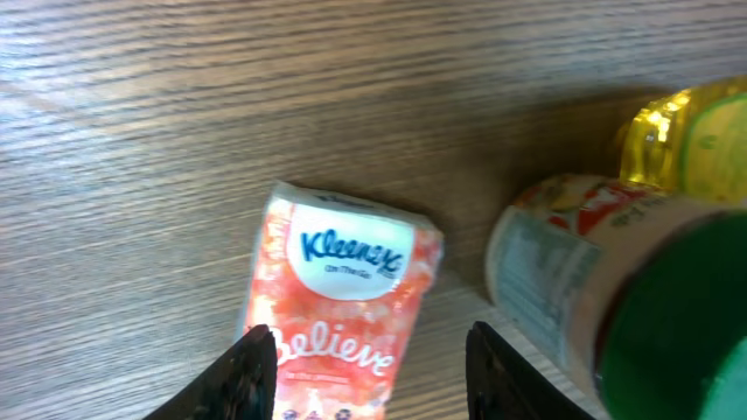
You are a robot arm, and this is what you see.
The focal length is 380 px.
### If the green round lid tows the orange-and-white Kleenex tissue pack behind it, which way is the pair heading in the image, right or left?
right

### Would panning the wrist camera slightly left bring the green round lid nearer the image centre?
no

### Is the bottle at pixel [615, 267] the wrong answer to 'which is more to the left in this image, the bottle at pixel [615, 267] or the orange-and-white Kleenex tissue pack?'
yes

### Which of the green round lid or the orange-and-white Kleenex tissue pack could the wrist camera touch with a longer straight move?
the orange-and-white Kleenex tissue pack

### Splitting the image down the middle, would the right piece hold more or less of the bottle at pixel [615, 267] than the left piece?
more

